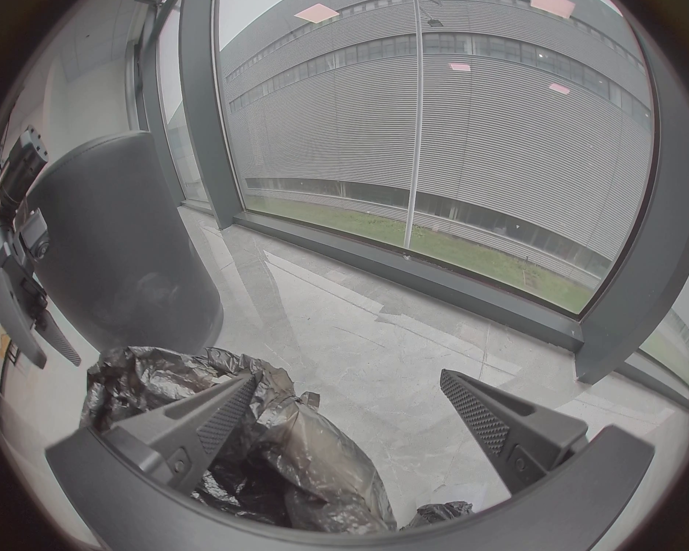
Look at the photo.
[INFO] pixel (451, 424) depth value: 9.1 inches
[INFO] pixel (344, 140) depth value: 17.1 inches
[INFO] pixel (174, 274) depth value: 10.3 inches
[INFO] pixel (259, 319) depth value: 16.9 inches
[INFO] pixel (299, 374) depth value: 12.8 inches
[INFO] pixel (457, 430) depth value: 8.8 inches
